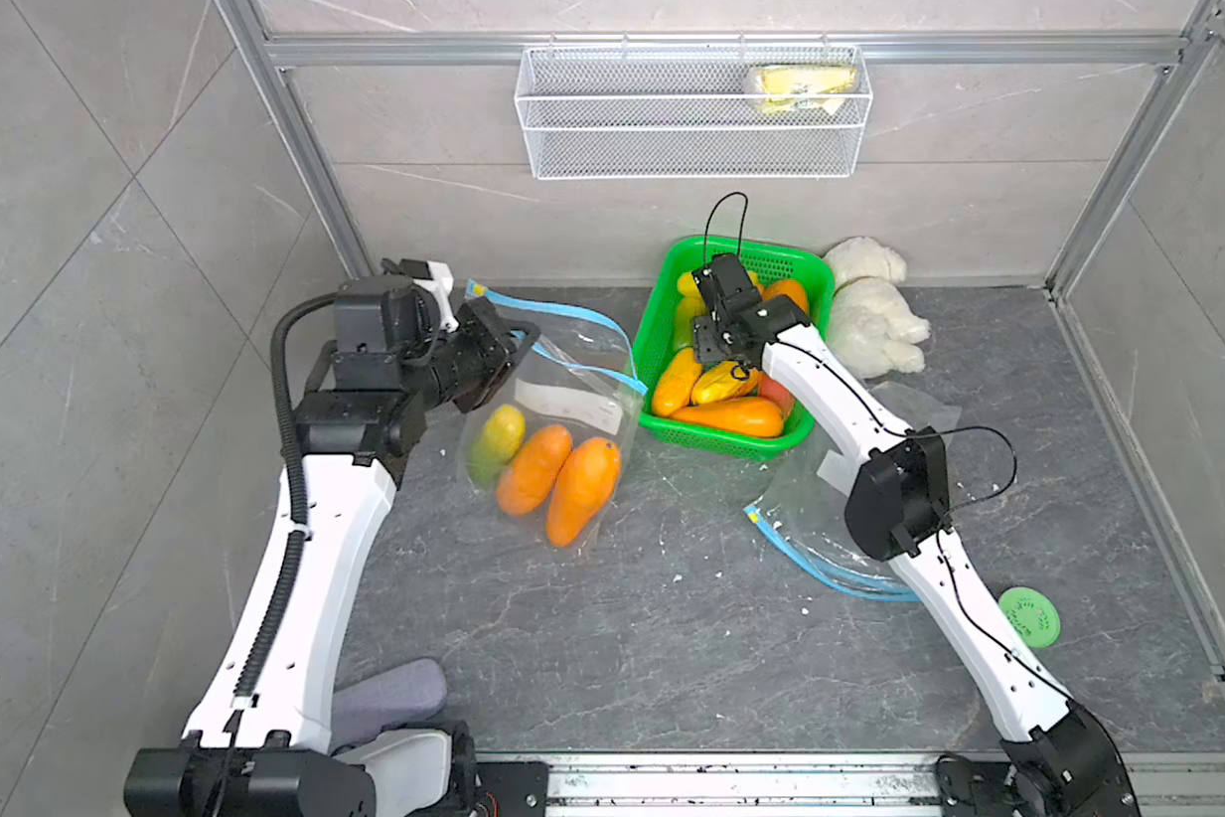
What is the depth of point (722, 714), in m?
0.809
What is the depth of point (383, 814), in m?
0.529
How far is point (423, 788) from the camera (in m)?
0.610
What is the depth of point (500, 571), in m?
0.919
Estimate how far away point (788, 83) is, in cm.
87.1
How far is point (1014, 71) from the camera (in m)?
0.978
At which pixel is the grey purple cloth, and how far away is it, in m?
(414, 691), 0.796 m
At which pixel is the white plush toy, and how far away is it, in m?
(878, 331), 1.024 m
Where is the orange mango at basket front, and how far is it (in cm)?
(762, 418), 96.2 cm
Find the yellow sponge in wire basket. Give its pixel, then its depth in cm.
(785, 88), 86.9 cm
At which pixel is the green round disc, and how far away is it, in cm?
(1040, 626), 82.2 cm
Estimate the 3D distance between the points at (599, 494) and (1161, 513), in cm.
79.4
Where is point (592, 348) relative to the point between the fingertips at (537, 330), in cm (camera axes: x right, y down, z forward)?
4.9, 1.9, 6.3
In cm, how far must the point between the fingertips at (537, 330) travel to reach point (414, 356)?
17.5
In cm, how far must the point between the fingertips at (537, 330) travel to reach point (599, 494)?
24.5
